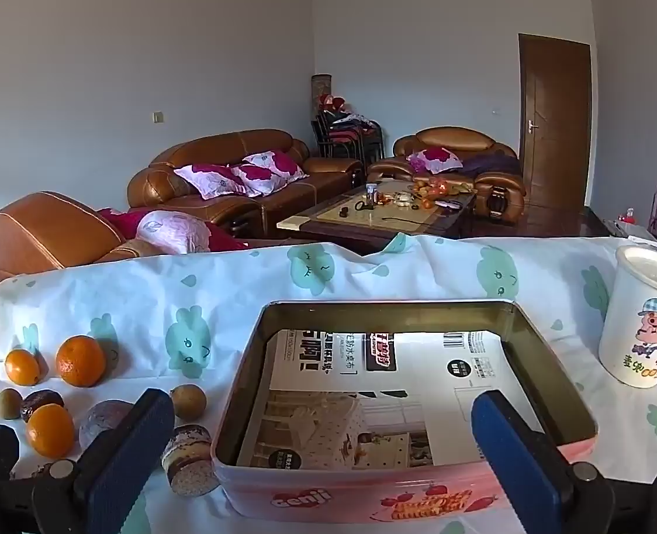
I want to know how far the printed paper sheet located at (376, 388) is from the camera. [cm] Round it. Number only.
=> 25
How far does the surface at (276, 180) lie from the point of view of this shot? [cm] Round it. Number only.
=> 279
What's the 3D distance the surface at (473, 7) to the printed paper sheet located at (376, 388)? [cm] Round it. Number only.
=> 471
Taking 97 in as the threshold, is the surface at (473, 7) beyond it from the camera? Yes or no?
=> yes
